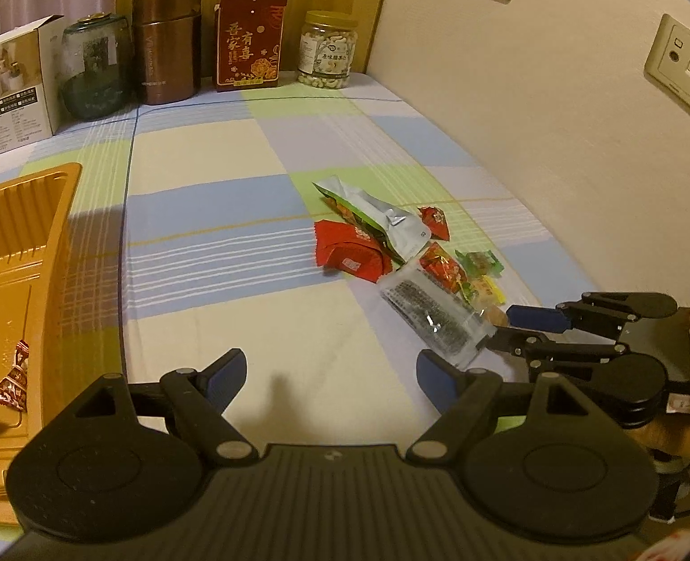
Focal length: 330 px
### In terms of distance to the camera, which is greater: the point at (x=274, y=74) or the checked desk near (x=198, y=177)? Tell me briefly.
The farther one is the point at (x=274, y=74).

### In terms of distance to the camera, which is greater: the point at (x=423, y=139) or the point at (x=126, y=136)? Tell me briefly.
The farther one is the point at (x=423, y=139).

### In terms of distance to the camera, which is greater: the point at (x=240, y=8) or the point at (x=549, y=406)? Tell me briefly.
The farther one is the point at (x=240, y=8).

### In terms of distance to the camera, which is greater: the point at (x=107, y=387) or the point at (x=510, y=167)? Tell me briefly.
The farther one is the point at (x=510, y=167).

